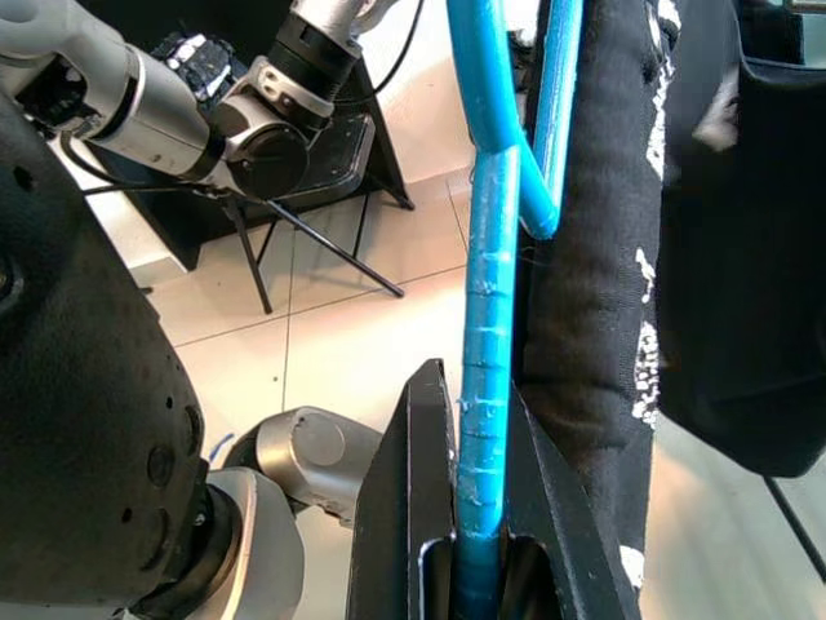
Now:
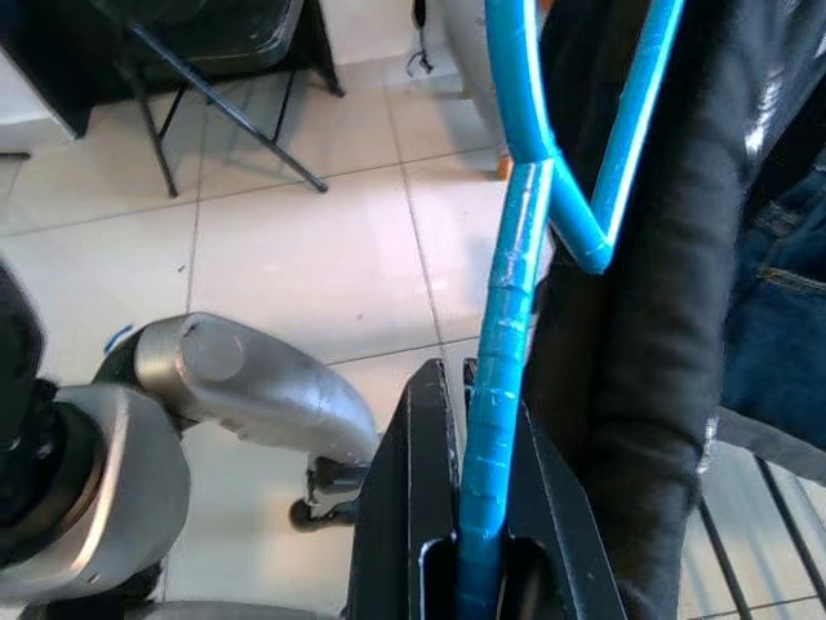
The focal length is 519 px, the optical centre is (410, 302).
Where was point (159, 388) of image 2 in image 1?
[277, 472]
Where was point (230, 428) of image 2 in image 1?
[333, 513]
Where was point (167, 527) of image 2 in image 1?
[288, 597]
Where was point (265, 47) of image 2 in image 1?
[343, 179]
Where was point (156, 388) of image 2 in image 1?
[274, 472]
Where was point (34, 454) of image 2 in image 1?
[194, 520]
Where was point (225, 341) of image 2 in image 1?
[328, 430]
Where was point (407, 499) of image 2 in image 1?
on the gripper
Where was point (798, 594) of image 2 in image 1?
out of view
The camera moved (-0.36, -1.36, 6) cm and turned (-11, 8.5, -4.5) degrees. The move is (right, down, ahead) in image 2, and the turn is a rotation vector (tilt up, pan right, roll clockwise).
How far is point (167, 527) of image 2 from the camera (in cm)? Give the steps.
Match in image 1: (288, 597)
Lens distortion: small
Without the rotation = (288, 597) rotated by (11, -8.5, 4.5) degrees = (199, 475)
Parallax in y = 475 - 527 = -52 px
Pixels from centre = 475 - 302 = 173 px
Depth = (focal length * move down - pixels from centre * move ahead) / parallax = (519 * (-1.36) - 173 * 6) / (-52) = (-705.84 - 1038) / (-52) = -1743.84 / (-52) = 33.5 cm
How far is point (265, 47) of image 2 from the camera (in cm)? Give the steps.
Match in image 1: (343, 179)
Lens distortion: small
Without the rotation = (343, 179) rotated by (11, -8.5, 4.5) degrees = (270, 53)
Parallax in y = 53 - 47 = 6 px, too small to triangulate
Depth by eye ≈ 99.1 cm
